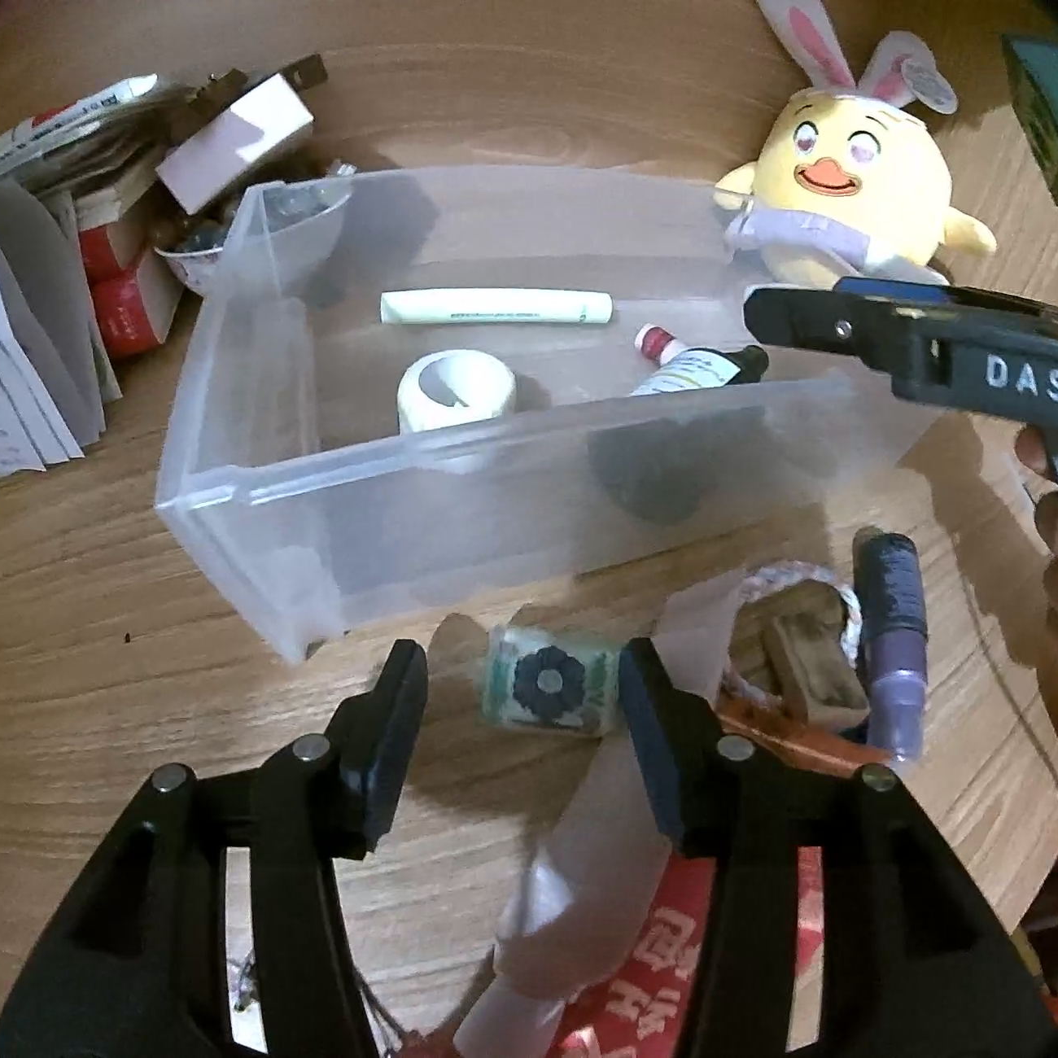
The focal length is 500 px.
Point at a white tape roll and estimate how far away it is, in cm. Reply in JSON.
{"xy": [456, 391], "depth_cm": 16.1}
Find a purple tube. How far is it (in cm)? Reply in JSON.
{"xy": [896, 644], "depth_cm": 12.3}
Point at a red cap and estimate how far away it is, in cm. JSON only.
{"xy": [654, 343], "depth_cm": 21.1}
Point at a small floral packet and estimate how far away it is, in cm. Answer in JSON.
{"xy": [552, 684], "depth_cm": 12.0}
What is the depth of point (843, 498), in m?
0.192
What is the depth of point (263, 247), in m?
0.147
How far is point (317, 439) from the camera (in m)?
0.173
